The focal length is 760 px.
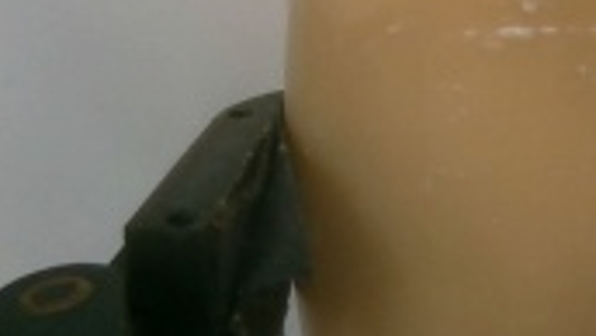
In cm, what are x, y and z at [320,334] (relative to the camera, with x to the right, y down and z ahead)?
(0.3, 2.0, 9.3)

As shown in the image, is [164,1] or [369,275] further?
[164,1]

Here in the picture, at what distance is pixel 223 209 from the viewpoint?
0.245ft

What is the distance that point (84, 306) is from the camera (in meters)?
0.070

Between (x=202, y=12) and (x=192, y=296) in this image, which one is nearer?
(x=192, y=296)

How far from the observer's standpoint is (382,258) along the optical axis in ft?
0.272

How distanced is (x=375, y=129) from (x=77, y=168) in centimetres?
13.5

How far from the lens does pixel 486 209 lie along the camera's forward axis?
3.04 inches

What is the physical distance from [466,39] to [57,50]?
0.148 meters

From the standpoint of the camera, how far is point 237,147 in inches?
3.42

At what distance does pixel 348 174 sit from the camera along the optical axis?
0.084 metres

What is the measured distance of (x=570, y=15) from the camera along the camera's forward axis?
0.072m

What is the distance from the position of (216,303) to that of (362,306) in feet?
0.066

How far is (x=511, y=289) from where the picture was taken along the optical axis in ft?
0.257

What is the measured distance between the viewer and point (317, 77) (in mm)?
84

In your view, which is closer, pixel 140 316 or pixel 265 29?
pixel 140 316

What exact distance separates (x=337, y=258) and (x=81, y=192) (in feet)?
0.417

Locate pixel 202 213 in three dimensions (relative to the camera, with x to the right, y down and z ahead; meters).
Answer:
(-0.008, 0.004, 0.074)

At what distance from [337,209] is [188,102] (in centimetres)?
11.9

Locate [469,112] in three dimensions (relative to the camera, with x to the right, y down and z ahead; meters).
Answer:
(0.017, -0.006, 0.076)
